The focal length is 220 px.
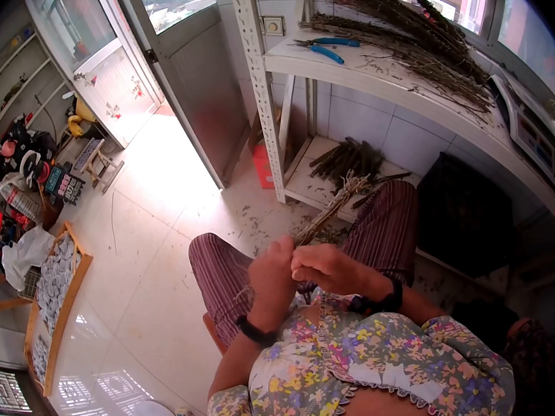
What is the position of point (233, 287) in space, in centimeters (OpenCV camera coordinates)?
(-10.7, 19.4, 50.7)

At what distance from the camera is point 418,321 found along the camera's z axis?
0.285 m

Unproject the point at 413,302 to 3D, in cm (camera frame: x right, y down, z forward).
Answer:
(22.9, 15.3, 29.4)

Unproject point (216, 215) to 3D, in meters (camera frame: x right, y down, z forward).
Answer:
(-0.348, 0.042, 1.229)

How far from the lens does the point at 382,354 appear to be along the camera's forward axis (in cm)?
19.5

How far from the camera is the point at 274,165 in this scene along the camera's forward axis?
0.916m

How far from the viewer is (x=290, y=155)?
121.7 centimetres

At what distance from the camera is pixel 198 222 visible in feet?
4.023

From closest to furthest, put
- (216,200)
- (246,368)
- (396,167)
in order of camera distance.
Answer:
(246,368)
(396,167)
(216,200)

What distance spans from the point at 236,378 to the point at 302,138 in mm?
1188

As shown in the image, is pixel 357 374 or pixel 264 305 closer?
pixel 357 374

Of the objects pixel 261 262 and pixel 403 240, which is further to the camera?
pixel 403 240

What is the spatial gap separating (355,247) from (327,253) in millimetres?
254

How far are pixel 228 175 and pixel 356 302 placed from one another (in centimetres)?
111.0

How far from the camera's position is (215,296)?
1.648 ft

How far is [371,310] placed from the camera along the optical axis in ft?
1.065

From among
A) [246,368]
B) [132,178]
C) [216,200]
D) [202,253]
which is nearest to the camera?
[246,368]

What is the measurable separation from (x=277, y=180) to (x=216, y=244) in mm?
494

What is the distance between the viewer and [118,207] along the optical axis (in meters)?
1.367

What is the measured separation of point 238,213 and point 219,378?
0.993 meters

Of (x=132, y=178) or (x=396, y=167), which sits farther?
(x=132, y=178)

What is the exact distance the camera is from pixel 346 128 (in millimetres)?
1080

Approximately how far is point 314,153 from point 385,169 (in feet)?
1.311
